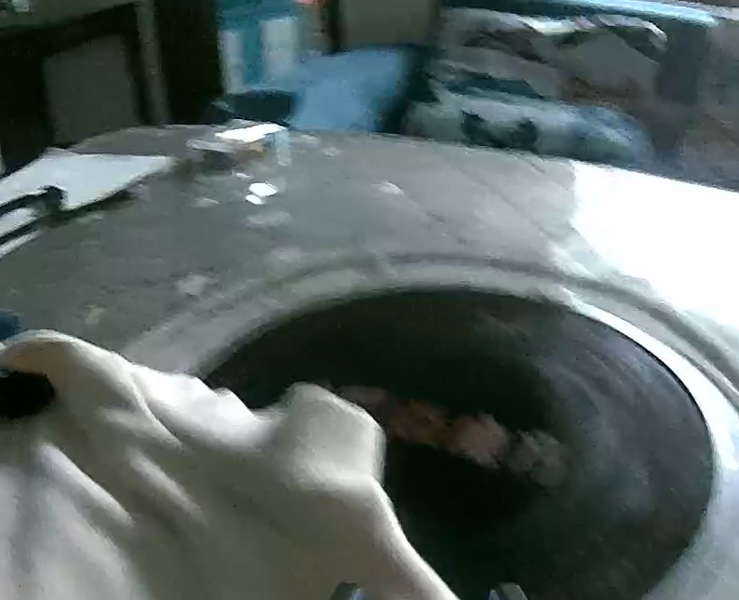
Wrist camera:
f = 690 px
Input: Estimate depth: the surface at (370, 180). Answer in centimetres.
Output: 50.9 cm
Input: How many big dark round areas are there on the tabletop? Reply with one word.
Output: One
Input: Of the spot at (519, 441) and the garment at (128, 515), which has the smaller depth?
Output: The garment
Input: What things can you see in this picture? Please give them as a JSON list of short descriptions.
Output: ["pale crumpled cloth", "grey table surface", "dark round area with a pale rim", "pinkish lumpy item", "white sheet on the table", "small boxy item on the table", "blue item in the background"]
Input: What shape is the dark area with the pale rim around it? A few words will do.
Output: Round, like a circle
